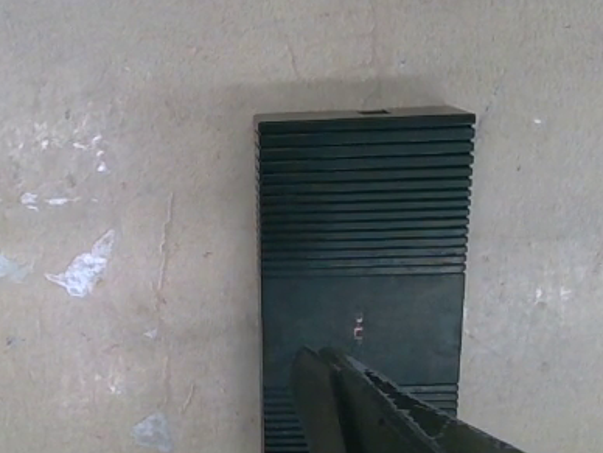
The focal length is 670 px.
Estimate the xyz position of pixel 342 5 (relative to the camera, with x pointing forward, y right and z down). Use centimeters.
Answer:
(22.7, 1.2, -7.2)

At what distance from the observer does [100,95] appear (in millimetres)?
225

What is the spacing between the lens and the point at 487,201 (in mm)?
246

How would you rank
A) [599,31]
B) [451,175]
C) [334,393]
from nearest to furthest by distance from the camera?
1. [334,393]
2. [451,175]
3. [599,31]

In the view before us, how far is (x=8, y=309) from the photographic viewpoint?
23.8 cm

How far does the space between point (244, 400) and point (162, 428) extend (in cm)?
3.5

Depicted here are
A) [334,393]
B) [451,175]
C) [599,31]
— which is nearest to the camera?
[334,393]

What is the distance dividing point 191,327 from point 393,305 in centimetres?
7.5

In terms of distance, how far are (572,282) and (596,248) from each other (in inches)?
0.56

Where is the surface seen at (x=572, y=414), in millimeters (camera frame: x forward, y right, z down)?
(268, 100, 71)

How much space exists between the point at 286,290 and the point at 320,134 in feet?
0.167

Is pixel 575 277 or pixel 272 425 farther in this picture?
pixel 575 277

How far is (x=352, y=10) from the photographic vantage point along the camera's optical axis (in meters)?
0.227

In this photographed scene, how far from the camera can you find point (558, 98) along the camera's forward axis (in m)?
0.240

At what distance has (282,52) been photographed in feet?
0.748

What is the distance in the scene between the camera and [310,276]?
21.9 centimetres

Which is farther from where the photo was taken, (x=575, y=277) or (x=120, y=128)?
(x=575, y=277)

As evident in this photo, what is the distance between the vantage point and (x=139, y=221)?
236mm

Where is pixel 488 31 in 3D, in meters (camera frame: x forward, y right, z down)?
(0.233, 0.059, -0.063)

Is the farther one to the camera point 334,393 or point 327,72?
point 327,72

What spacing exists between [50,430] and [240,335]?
0.086 meters

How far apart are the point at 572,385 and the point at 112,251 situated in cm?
17.7

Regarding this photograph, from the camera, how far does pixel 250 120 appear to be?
0.232 m
